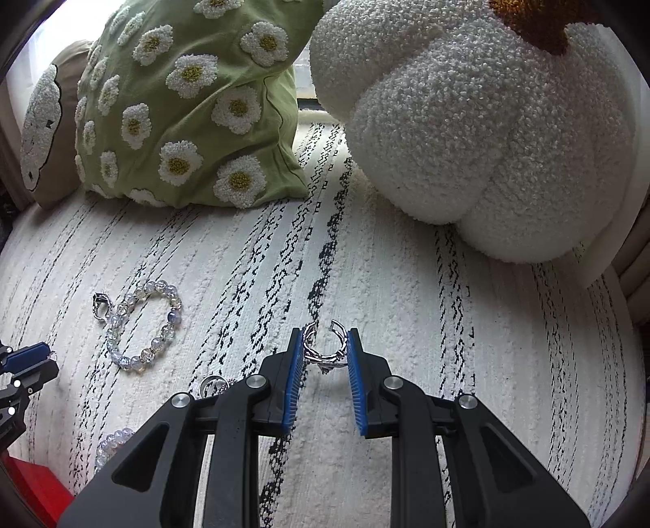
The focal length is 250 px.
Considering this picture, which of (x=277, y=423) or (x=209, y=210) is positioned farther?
(x=209, y=210)

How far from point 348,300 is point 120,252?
0.746 feet

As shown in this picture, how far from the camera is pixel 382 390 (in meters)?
0.07

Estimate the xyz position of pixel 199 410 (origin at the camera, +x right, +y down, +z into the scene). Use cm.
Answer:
(-4.0, 4.5, 6.4)

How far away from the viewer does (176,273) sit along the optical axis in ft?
0.58

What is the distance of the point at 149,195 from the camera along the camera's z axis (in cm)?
19.8

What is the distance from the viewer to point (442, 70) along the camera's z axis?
3.69 inches

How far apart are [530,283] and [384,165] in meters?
0.17

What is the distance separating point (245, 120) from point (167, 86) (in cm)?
8.3

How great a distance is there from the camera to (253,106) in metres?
0.18

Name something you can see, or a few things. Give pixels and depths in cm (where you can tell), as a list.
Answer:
- chunky silver ring [100, 306]
- small silver ring [213, 384]
- beaded bracelet [110, 445]
- red box [33, 492]
- white pumpkin cushion [488, 122]: 9.5 cm
- green daisy cushion [195, 106]: 15.4 cm

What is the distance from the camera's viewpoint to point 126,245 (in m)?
0.20

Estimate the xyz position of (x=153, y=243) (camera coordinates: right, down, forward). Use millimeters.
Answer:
(-162, -26, 197)

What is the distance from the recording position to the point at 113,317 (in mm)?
146

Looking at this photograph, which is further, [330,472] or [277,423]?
[330,472]

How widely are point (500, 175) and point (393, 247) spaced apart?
9.9 centimetres

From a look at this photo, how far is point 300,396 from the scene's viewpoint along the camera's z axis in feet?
0.42

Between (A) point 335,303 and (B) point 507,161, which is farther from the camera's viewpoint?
(A) point 335,303
